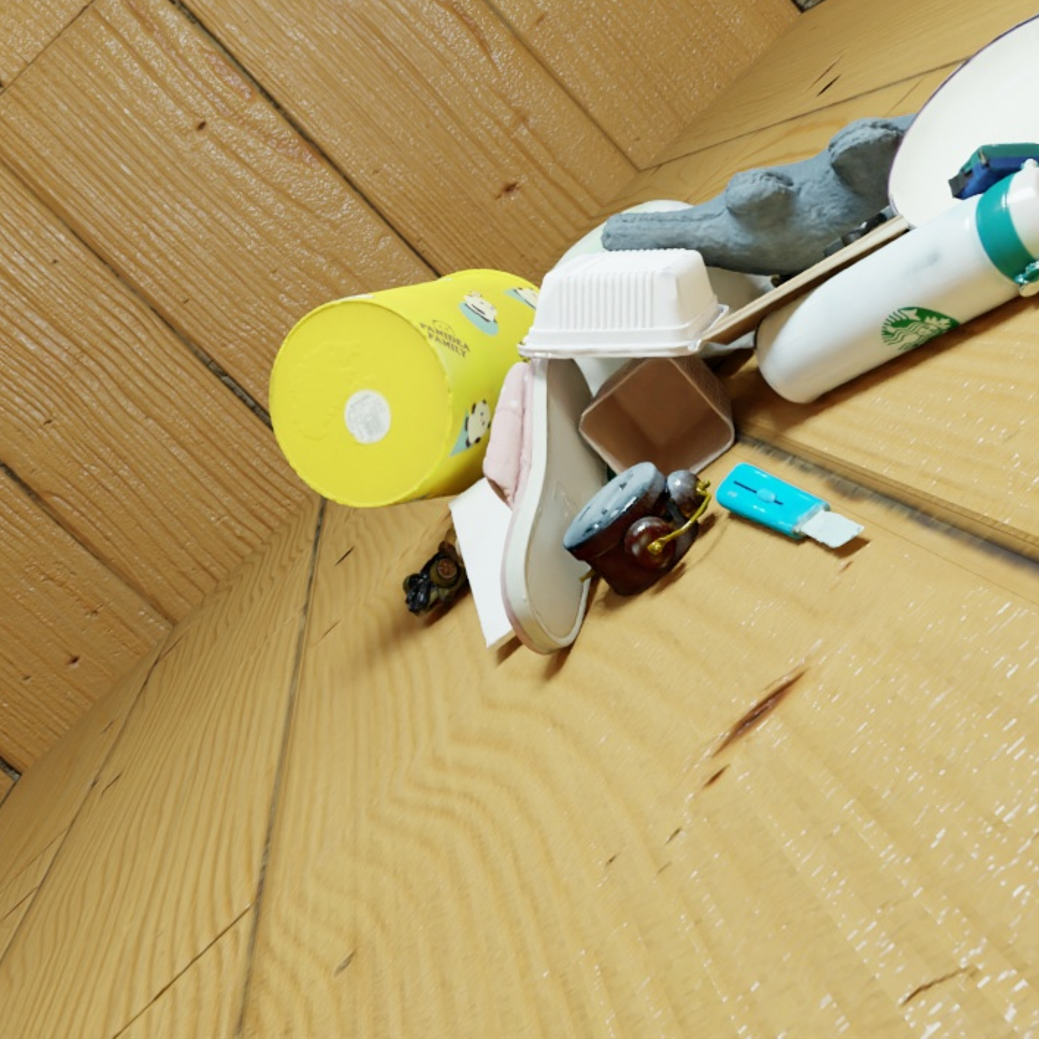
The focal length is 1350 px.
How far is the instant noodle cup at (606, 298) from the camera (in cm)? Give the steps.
Edges: (535, 311), (719, 305)
True size across the view ≈ 14.0 cm
Size in pixels = √((719 − 535)² + (311 − 305)²) = 184 px
Distance = focal length × true size ÷ size in pixels = 1350 × 14.0 ÷ 184 = 102.7 cm
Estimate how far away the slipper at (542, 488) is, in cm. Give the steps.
Edges: (532, 358), (568, 645)
True size across the view ≈ 21.0 cm
Size in pixels = √((568 − 532)² + (645 − 358)²) = 289 px
Distance = focal length × true size ÷ size in pixels = 1350 × 21.0 ÷ 289 = 98.1 cm
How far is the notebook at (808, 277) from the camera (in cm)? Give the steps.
Edges: (704, 343), (909, 223)
True size across the view ≈ 17.0 cm
Size in pixels = √((909 − 704)² + (343 − 223)²) = 238 px
Distance = focal length × true size ÷ size in pixels = 1350 × 17.0 ÷ 238 = 96.4 cm
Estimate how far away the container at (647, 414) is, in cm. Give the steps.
Edges: (579, 423), (734, 423)
True size across the view ≈ 11.9 cm
Size in pixels = 734 − 579 = 155 px
Distance = focal length × true size ÷ size in pixels = 1350 × 11.9 ÷ 155 = 103.6 cm
